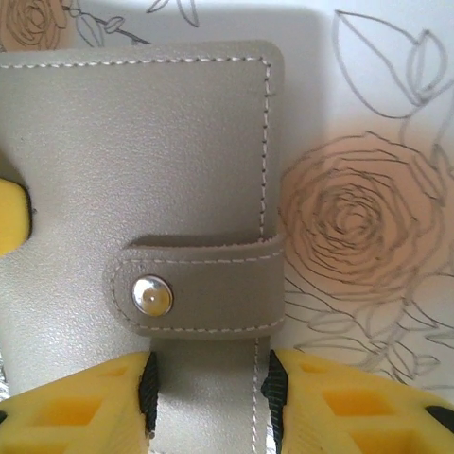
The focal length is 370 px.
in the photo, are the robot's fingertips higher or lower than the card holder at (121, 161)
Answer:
Lower.
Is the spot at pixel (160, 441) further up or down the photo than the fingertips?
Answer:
Down.
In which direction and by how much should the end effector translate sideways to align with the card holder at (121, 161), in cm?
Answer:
Left by 2.0 cm.
